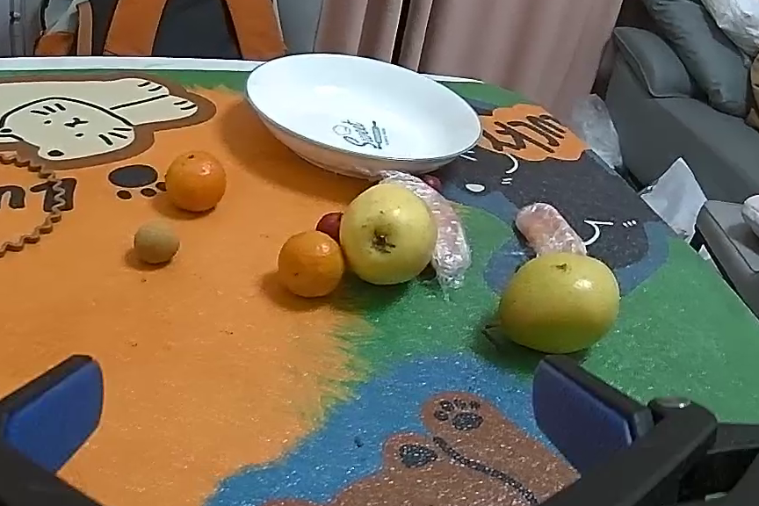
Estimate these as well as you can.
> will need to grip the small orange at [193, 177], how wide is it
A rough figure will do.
4 centimetres.
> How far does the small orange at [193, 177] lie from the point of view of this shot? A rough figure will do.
43 centimetres.
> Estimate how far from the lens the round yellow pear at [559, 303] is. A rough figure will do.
35 centimetres.
